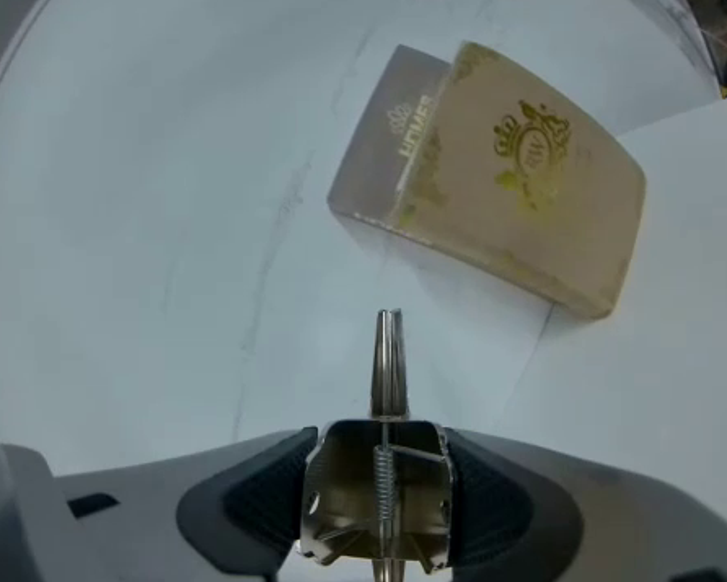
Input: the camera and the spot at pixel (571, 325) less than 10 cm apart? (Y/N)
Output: N
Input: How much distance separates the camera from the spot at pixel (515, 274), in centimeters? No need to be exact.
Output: Depth: 17 cm.
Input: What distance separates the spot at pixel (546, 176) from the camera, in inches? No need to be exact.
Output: Depth: 6 in.
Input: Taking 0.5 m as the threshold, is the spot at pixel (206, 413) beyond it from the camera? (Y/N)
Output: N
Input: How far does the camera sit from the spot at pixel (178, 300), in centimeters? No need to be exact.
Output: 23 cm.
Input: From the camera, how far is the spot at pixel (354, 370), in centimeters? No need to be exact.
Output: Approximately 24 cm.
